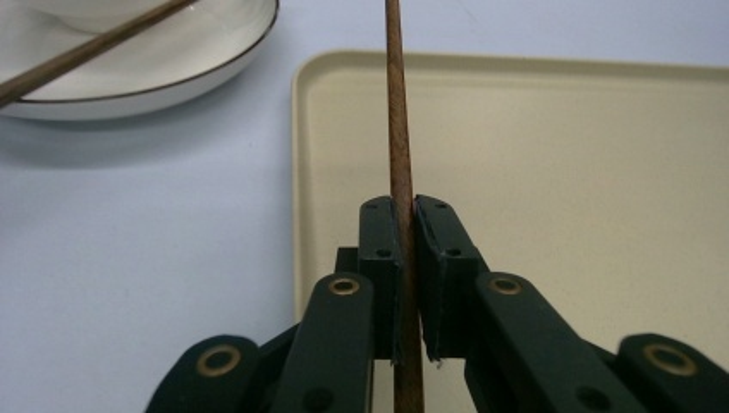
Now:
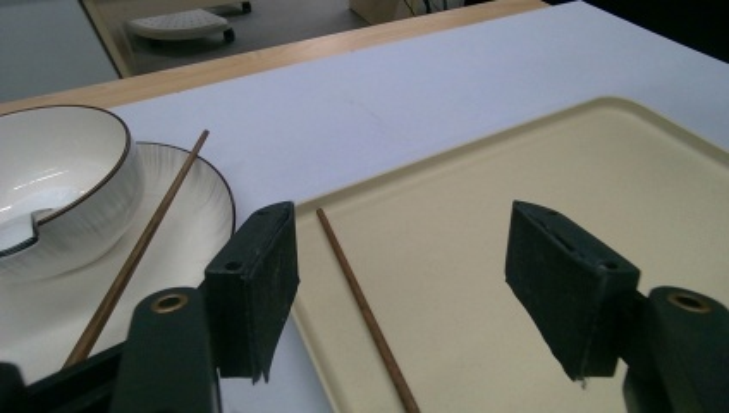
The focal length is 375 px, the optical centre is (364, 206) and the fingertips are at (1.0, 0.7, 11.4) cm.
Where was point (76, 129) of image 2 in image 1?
out of view
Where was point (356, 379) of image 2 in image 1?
[336, 232]
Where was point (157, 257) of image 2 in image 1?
[181, 47]
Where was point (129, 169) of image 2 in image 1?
out of view
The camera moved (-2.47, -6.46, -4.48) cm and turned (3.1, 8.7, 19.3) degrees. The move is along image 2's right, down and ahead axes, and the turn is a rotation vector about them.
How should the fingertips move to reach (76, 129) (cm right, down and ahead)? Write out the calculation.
In image 1: out of view, so can't triangulate
Estimated depth ≈ 23.9 cm
Right of the camera ≈ -18.6 cm
Down from the camera ≈ -5.0 cm
From the fingertips = (right, down, depth) − fingertips = (-18.6, -5.0, 23.9) − (1.0, 0.7, 11.4) = (-19.6, -5.7, 12.5) cm
Would the fingertips close on that exact spot? no
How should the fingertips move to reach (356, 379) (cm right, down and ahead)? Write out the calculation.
In image 1: (336, 232)
Lens distortion: small
With the camera's turn undone = (336, 232) rotated by (-3.1, -8.7, -19.3) degrees = (292, 271)
Parallax in y = 271 − 379 = -108 px
Pixels from centre = 271 − 206 = 65 px
Depth = (focal length × move down − pixels from centre × move ahead) / parallax = (375 × (-6.46) − 65 × (-4.48)) / (-108) = (-2422.5 − (-291.2)) / (-108) = -2131.3 / (-108) = 19.7 cm
Right of the camera = (x − centre x) × depth / focal length = (356 − 364) × 19.7 / 375 = -0.4 cm
Down from the camera = (y − centre y) × depth / focal length = (379 − 206) × 19.7 / 375 = 9.1 cm
From the fingertips = (right, down, depth) − fingertips = (-0.4, 9.1, 19.7) − (1.0, 0.7, 11.4) = (-1.4, 8.4, 8.3) cm
Would the fingertips close on that exact spot? no
